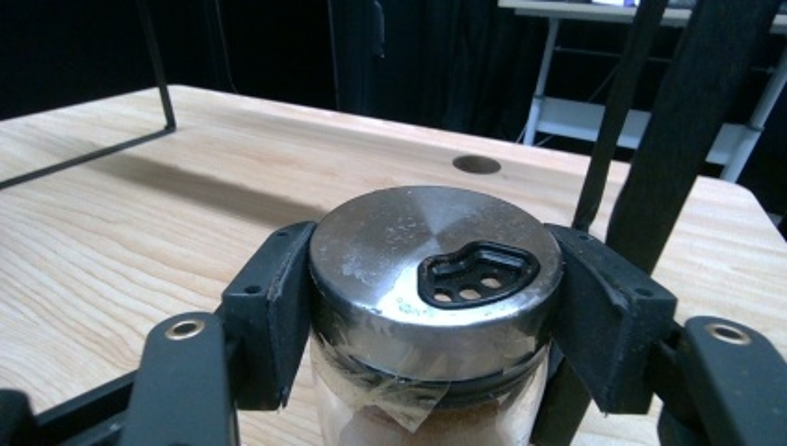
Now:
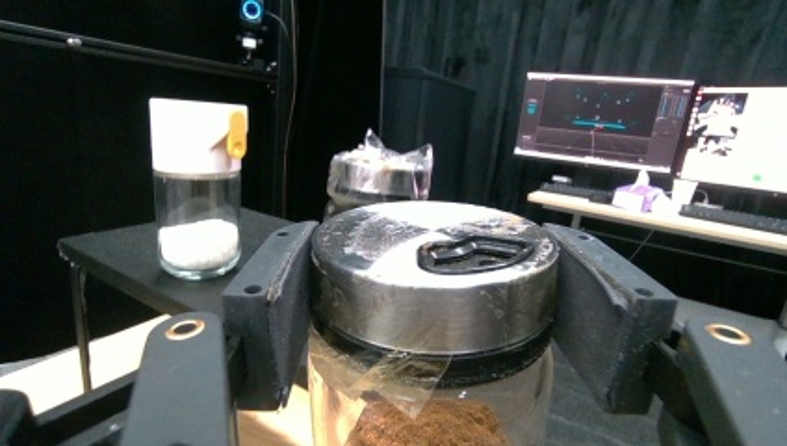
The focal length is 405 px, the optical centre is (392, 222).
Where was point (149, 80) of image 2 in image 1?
out of view
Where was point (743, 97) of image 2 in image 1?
out of view
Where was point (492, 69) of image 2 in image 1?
out of view
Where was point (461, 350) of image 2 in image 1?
moved
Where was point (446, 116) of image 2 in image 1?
out of view
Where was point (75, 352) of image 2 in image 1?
out of view
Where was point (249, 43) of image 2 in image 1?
out of view
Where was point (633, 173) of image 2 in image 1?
out of view
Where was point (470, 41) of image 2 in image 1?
out of view
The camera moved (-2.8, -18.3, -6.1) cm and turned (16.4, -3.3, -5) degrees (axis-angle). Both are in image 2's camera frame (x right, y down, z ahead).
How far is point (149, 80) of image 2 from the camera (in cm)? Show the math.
Match in image 1: out of view, so can't triangulate
Depth by eye: about 116.5 cm
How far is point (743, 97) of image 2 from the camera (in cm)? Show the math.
Match in image 1: out of view, so can't triangulate
Depth by eye: about 137.7 cm
